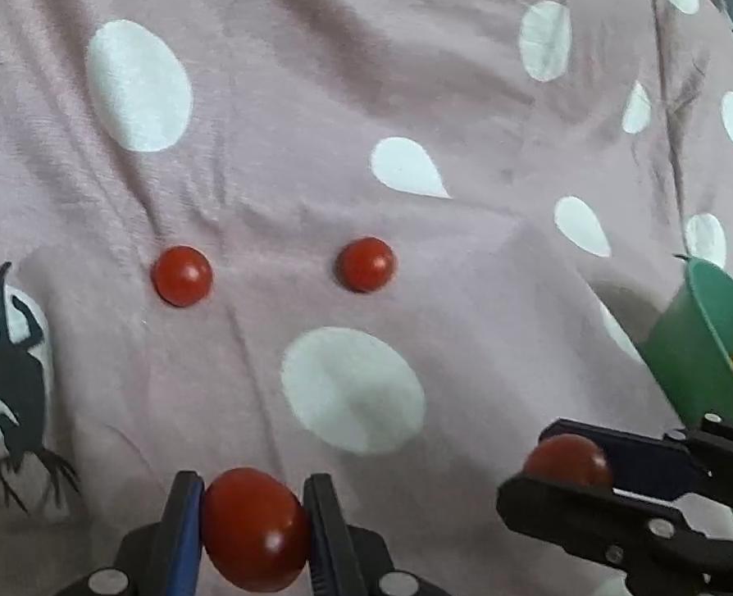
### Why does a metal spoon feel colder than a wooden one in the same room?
Metal conducts heat away from your hand faster than wood does.

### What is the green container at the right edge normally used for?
It is normally used for holding things, such as food.

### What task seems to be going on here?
Robot grippers seem to be picking up small tomatoes from the cloth.

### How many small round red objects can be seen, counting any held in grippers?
Four of them.

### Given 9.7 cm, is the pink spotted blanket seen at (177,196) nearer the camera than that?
no

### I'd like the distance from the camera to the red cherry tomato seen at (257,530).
approximately 9.3 cm

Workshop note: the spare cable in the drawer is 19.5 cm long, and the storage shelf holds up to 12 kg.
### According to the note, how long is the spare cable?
The spare cable is 19.5 cm long.

